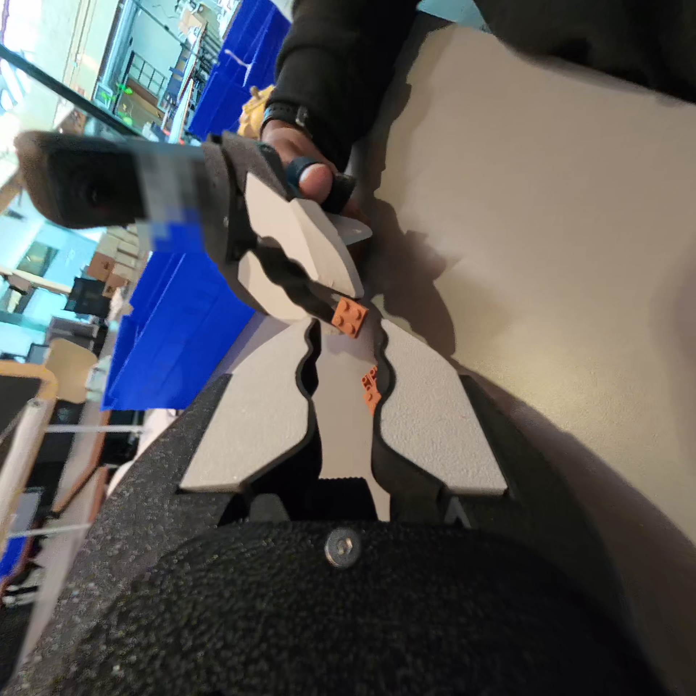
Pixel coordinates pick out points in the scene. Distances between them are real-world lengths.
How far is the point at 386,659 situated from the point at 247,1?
3.340 feet

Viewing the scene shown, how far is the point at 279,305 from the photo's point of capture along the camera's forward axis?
0.17 metres

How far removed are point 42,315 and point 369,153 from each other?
6.81 meters

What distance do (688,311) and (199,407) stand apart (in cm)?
17.6

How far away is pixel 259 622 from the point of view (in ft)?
0.14

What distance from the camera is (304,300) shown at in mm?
161

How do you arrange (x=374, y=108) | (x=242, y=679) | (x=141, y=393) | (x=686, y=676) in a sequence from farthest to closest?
(x=141, y=393) > (x=374, y=108) > (x=686, y=676) > (x=242, y=679)

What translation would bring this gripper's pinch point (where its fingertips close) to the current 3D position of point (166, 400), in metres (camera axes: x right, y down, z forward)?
(-0.257, 0.086, 0.273)

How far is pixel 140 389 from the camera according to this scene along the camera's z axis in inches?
14.95

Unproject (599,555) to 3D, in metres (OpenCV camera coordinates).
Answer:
(0.045, 0.037, 0.052)

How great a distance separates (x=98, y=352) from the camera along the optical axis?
255.2cm

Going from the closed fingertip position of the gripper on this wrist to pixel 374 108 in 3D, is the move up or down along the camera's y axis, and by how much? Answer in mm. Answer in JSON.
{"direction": "up", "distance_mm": 226}

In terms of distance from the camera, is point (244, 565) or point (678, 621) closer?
point (244, 565)

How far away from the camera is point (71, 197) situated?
0.14 meters

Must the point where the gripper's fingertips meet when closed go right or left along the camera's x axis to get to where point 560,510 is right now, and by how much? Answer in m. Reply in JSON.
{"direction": "right", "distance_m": 0.043}

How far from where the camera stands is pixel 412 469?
65 millimetres

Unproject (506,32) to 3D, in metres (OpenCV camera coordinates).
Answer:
(0.106, -0.211, 0.196)

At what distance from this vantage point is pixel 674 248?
4.69 inches

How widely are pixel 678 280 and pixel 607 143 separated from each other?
8.2 centimetres

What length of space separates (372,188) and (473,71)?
0.360 feet

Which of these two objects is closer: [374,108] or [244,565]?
[244,565]

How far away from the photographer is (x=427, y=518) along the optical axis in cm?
5.7

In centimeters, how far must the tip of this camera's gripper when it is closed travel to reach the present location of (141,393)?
37.1

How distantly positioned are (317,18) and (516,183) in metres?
0.22

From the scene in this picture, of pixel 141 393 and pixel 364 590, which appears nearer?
pixel 364 590

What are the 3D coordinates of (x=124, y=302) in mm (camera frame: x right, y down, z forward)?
(-1714, -351, 2236)

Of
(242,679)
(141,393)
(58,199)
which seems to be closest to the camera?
(242,679)
